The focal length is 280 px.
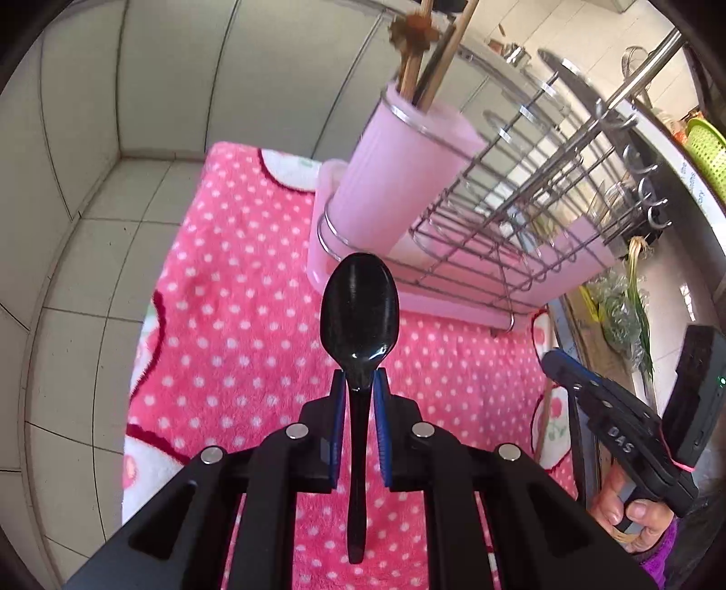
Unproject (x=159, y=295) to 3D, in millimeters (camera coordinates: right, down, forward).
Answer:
(-148, -9, 168)

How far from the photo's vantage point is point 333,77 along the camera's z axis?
623 millimetres

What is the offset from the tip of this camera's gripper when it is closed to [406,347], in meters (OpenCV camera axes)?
(0.042, 0.001, 0.120)

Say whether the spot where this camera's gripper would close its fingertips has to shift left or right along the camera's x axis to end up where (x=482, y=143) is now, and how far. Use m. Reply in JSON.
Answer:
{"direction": "right", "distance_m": 0.067}

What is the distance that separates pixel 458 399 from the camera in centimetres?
24.7

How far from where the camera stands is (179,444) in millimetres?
134

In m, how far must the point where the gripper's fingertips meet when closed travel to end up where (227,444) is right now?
0.104

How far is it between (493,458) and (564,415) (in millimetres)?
366

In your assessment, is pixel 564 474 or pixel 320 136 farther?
pixel 320 136

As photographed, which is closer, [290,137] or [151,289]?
[151,289]

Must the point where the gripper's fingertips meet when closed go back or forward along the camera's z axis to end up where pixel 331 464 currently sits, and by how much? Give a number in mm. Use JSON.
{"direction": "back", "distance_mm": 62}

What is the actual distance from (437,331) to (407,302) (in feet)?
0.206

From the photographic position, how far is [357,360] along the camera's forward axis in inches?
4.46

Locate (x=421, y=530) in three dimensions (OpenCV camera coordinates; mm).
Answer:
(50, 185, 173)

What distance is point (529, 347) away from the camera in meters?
0.336

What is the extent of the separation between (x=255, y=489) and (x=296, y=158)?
1.064 ft

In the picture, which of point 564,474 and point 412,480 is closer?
point 412,480

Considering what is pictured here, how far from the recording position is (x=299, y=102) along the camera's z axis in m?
0.686

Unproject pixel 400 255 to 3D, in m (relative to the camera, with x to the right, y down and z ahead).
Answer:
(0.033, -0.043, 0.226)

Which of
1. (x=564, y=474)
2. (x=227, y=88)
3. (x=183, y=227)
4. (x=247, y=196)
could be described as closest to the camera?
(x=183, y=227)

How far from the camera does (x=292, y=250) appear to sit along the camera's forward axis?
240 millimetres

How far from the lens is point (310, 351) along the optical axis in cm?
20.9

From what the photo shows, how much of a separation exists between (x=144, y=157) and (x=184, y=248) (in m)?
1.004

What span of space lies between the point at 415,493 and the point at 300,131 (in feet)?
3.238

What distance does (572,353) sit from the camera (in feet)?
1.317

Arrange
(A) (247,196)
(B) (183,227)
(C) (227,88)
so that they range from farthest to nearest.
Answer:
1. (C) (227,88)
2. (A) (247,196)
3. (B) (183,227)

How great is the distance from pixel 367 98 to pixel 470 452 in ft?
3.091
